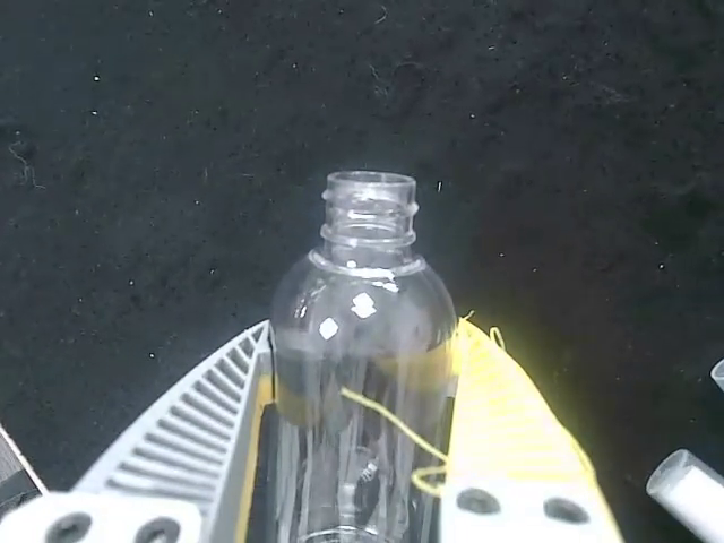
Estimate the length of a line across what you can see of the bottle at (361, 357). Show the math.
Real size: about 4.0 cm
Edge pixels: (273, 356), (450, 358)
Size in pixels = sqrt((450 - 273)^2 + (358 - 356)^2) = 177 px
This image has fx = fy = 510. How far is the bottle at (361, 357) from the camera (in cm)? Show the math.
Distance = focal length * real size / size in pixels = 510 * 4.0 / 177 = 11.5 cm
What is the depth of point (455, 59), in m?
0.190
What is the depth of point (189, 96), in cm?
20.2
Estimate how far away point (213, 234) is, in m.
0.206
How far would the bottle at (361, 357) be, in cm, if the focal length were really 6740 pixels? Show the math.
Distance = focal length * real size / size in pixels = 6740 * 4.0 / 177 = 152.3 cm
